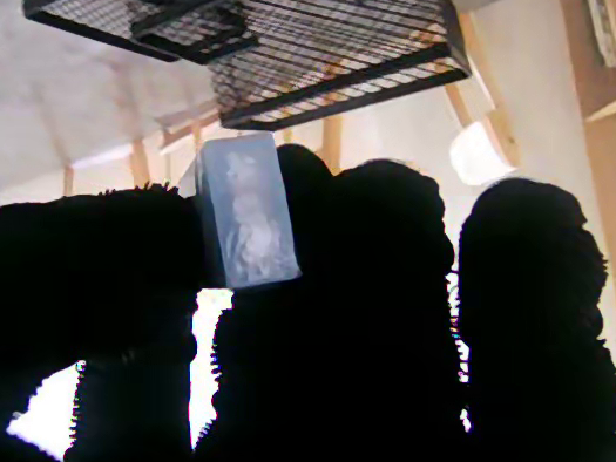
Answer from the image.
How far is the point at <484, 121> from me, looking through this camera (cm)? Digits only. -> 49.4
Measure the straight-line distance from the point at <161, 423> to the point at <352, 12>. Report lengths in cm. Digits only. -> 19.3
how about the point at <459, 63>, is it farther than 15 cm from the camera
Write 1 for yes and 0 for no. -> 1
I want to know how far the point at <474, 115> is from the camera. Report lengths in cm. Digits only. -> 50.0
How do the point at <161, 423> and the point at <352, 12> compare, which is closer to the camera? -> point at <161, 423>
